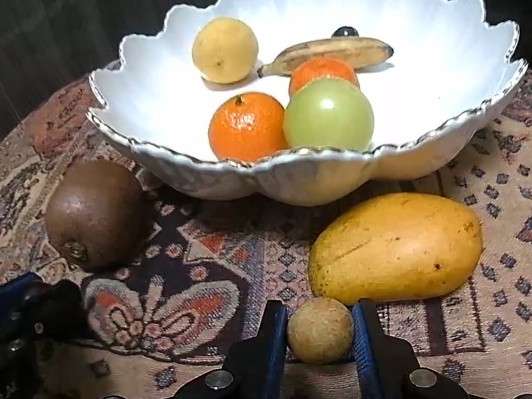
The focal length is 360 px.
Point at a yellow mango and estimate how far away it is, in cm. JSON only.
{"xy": [399, 246], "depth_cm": 13.8}
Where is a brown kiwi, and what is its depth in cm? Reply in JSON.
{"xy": [95, 216], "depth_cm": 15.7}
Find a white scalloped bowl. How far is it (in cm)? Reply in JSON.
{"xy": [452, 73], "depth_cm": 23.8}
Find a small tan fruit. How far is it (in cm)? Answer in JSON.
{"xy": [321, 325], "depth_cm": 11.9}
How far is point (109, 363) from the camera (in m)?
0.143
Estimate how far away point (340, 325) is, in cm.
12.0
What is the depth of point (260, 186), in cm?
14.3
